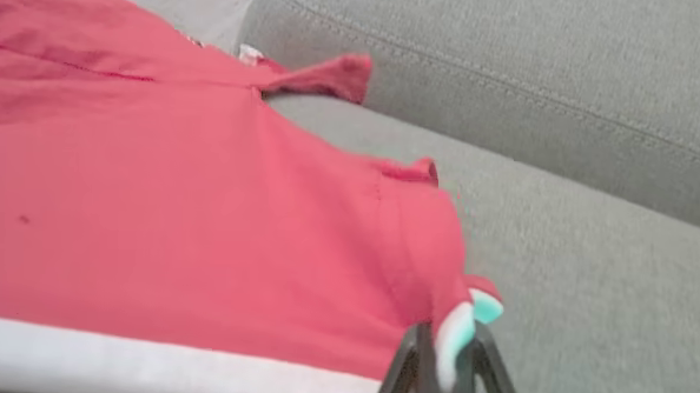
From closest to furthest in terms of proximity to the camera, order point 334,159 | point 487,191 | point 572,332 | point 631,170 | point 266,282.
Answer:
point 266,282 < point 572,332 < point 334,159 < point 487,191 < point 631,170

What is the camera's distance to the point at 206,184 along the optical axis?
0.20 metres

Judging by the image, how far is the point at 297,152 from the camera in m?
0.22

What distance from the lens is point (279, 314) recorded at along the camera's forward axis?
147 mm

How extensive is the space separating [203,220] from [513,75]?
0.841ft

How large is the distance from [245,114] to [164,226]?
0.07 meters

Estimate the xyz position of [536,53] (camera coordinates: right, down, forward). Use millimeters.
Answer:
(119, -91, 376)

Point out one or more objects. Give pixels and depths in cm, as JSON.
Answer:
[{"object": "grey ottoman cushion", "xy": [651, 22], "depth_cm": 39.1}, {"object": "garment", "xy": [39, 224], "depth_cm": 17.4}]

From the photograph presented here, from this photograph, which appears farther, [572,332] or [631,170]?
[631,170]

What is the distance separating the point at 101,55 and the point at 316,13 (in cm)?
18.6

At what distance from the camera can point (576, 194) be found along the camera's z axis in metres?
0.26

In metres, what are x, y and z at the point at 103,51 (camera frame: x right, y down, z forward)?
(-0.095, -0.056, 0.256)

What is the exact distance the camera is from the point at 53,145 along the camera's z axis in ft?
0.68

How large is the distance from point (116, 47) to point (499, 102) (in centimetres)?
21.9

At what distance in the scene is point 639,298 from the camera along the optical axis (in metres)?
0.20

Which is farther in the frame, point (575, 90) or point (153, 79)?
point (575, 90)

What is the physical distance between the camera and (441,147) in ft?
0.89

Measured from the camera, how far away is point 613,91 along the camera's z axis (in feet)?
1.18
